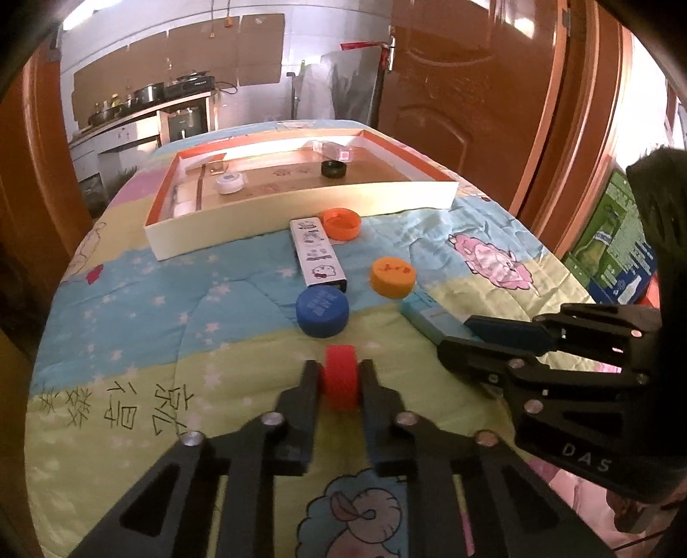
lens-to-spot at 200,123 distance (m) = 1.235
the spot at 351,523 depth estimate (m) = 0.081
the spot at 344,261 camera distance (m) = 0.187
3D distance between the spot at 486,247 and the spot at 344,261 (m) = 0.144
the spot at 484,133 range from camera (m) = 0.518
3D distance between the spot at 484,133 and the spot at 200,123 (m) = 1.630
